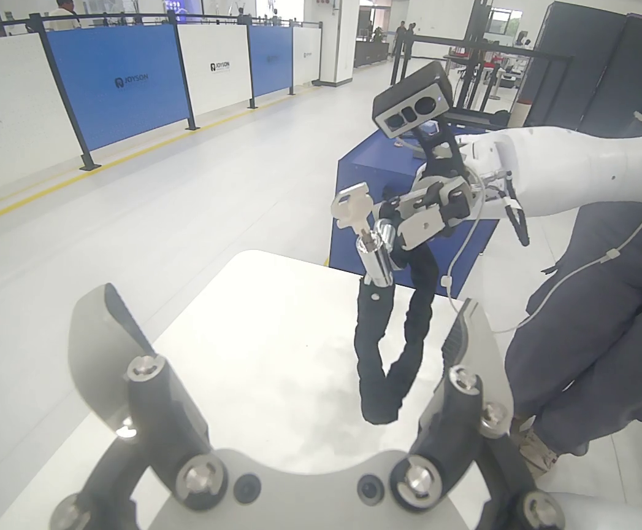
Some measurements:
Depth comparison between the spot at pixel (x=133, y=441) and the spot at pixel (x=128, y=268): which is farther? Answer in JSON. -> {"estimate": "spot at pixel (x=128, y=268)"}
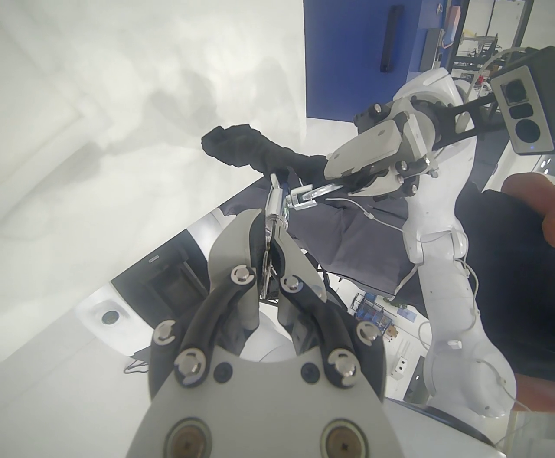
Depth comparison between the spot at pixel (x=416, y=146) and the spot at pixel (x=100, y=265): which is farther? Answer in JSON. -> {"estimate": "spot at pixel (x=100, y=265)"}
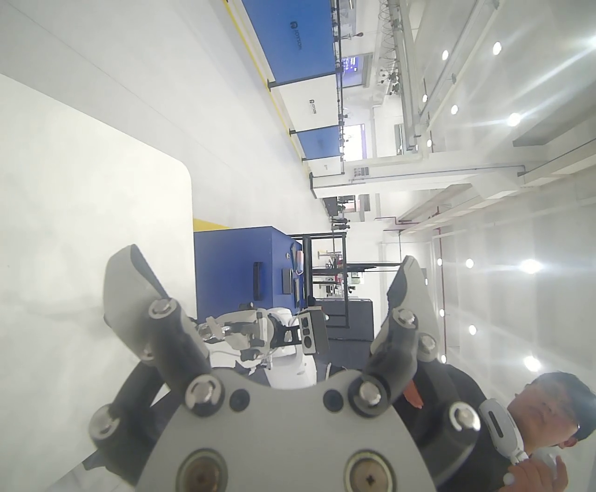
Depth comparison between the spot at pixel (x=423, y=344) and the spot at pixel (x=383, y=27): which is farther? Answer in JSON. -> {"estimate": "spot at pixel (x=383, y=27)"}
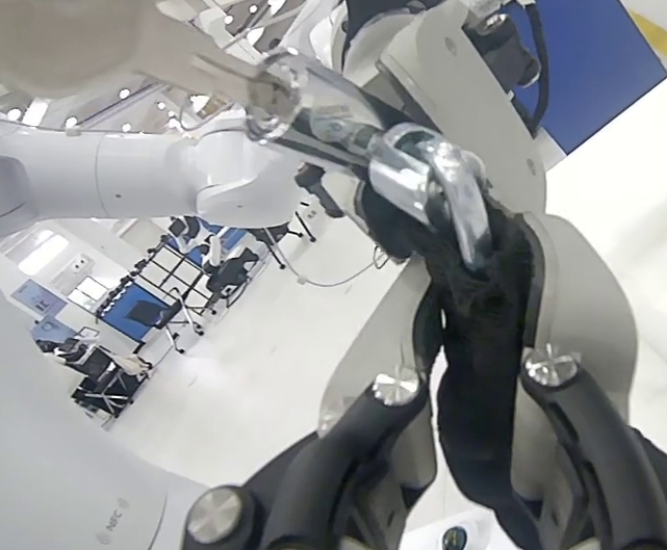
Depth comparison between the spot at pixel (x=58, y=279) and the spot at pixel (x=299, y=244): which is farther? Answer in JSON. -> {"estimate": "spot at pixel (x=58, y=279)"}
